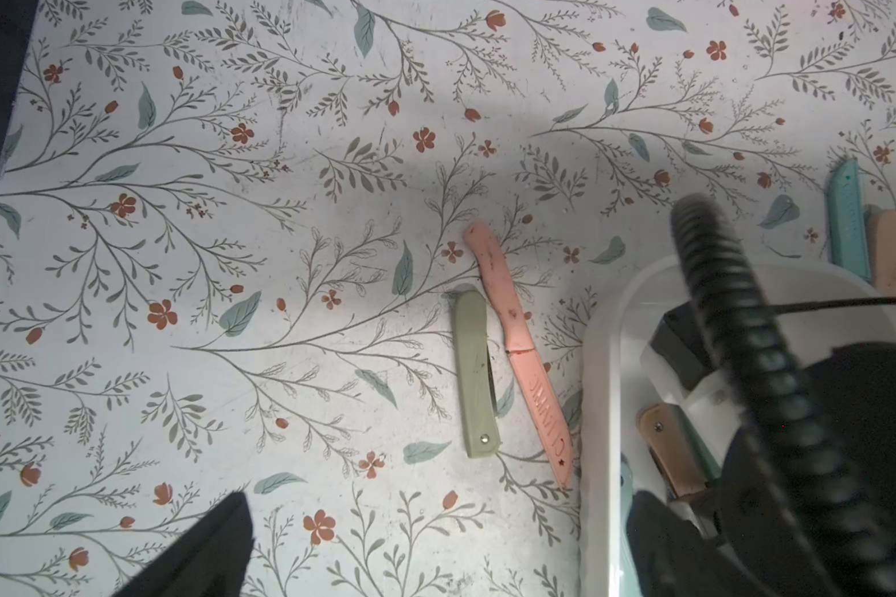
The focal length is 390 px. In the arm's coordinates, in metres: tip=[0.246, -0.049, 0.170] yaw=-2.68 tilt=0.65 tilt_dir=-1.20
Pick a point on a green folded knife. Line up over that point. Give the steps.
Green folded knife: at (473, 377)
Spot straight below the gripper: (422, 419)
Error right in the picture ≈ 0.033 m
Error up in the picture ≈ 0.025 m
Picture right, in the arm's axes = (cos(yaw), sin(yaw)) = (cos(-2.68), sin(-2.68)) = (-0.895, -0.445)
Picture up, in the arm's axes = (-sin(yaw), cos(yaw)) = (0.445, -0.895)
Move = error right × picture right + error up × picture up = 0.033 × (-0.895, -0.445) + 0.025 × (0.445, -0.895) = (-0.018, -0.037) m
Target = tip + move = (0.246, -0.049) + (-0.018, -0.037) = (0.228, -0.086) m
Length of the move = √((-0.018)² + (-0.037)²) = 0.041 m
Lined up to begin with (within 0.02 m)? 0.041 ≥ 0.02, so no
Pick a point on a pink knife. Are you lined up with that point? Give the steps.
Pink knife: at (519, 354)
Spot straight below the gripper: (422, 419)
Error right in the picture ≈ 0.065 m
Error up in the picture ≈ 0.038 m
Picture right, in the arm's axes = (cos(yaw), sin(yaw)) = (cos(-2.68), sin(-2.68)) = (-0.895, -0.445)
Picture up, in the arm's axes = (-sin(yaw), cos(yaw)) = (0.445, -0.895)
Move = error right × picture right + error up × picture up = 0.065 × (-0.895, -0.445) + 0.038 × (0.445, -0.895) = (-0.041, -0.063) m
Target = tip + move = (0.246, -0.049) + (-0.041, -0.063) = (0.205, -0.112) m
Length of the move = √((-0.041)² + (-0.063)²) = 0.075 m
Lined up (within 0.02 m)? 0.075 ≥ 0.02, so no
